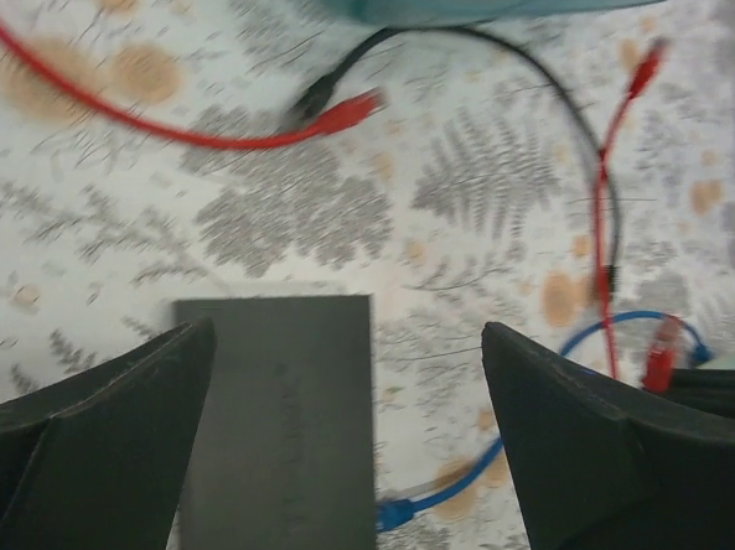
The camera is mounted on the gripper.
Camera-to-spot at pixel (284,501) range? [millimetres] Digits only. 234
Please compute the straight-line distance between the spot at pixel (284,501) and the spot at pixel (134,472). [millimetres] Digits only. 156
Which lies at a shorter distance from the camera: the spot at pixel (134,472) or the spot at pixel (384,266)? spot at pixel (134,472)
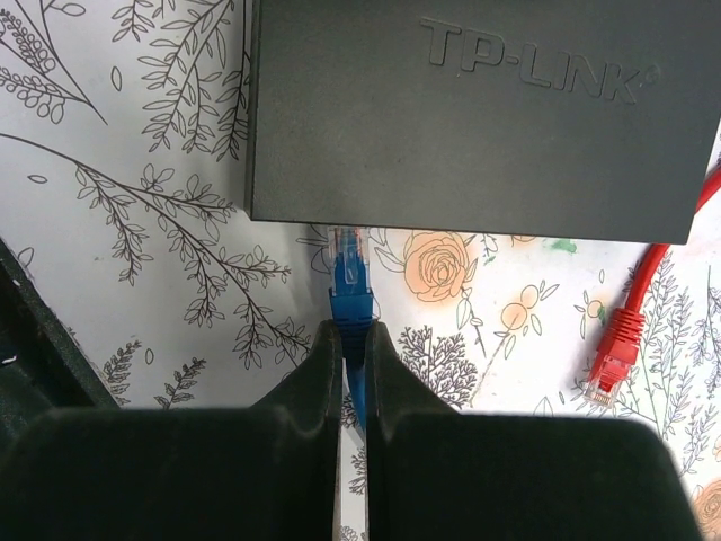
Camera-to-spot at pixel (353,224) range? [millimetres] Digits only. 121
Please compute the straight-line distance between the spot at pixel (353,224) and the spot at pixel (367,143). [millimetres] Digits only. 22
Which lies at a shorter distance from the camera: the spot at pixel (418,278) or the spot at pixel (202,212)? spot at pixel (202,212)
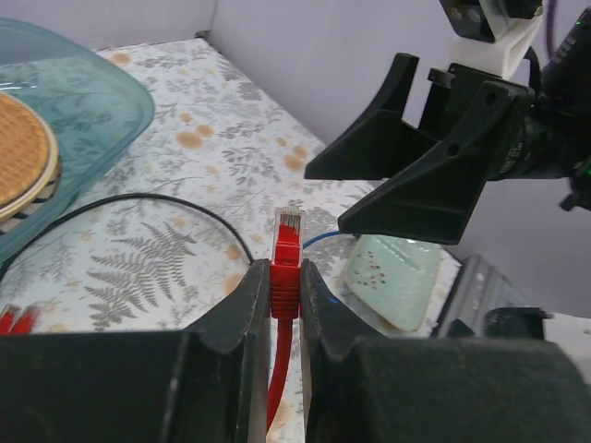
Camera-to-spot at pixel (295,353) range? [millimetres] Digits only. 426
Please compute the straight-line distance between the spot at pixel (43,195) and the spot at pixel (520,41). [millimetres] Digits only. 425
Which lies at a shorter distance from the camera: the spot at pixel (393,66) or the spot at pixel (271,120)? spot at pixel (393,66)
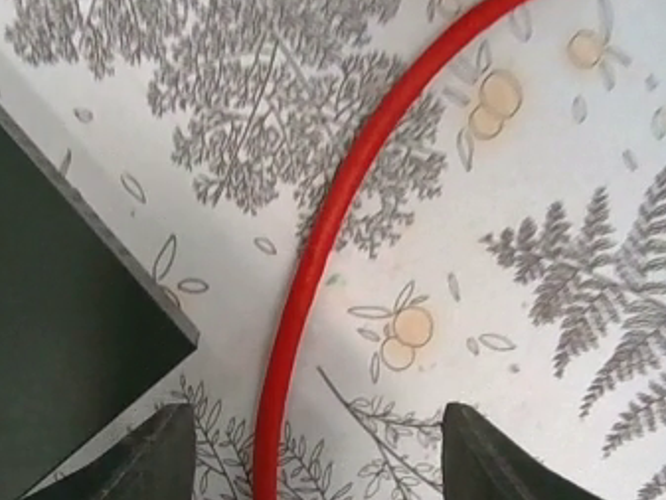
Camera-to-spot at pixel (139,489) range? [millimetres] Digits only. 100
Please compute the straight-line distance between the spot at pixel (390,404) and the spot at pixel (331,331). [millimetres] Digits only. 24
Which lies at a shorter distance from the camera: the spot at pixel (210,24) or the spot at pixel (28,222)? spot at pixel (28,222)
